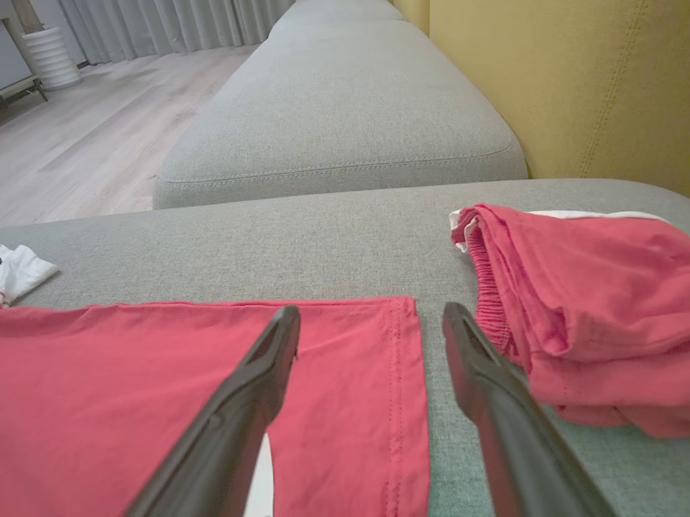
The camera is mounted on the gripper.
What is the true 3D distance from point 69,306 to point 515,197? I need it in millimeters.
Roughly 364 mm.
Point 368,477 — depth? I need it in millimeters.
Roughly 140 mm from the viewpoint.
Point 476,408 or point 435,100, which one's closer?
Point 476,408 is closer to the camera.
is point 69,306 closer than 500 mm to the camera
Yes
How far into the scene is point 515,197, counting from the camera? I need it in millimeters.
Somewhere near 323 mm.
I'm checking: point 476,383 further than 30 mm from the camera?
Yes
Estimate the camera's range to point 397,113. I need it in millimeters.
538 mm or so.
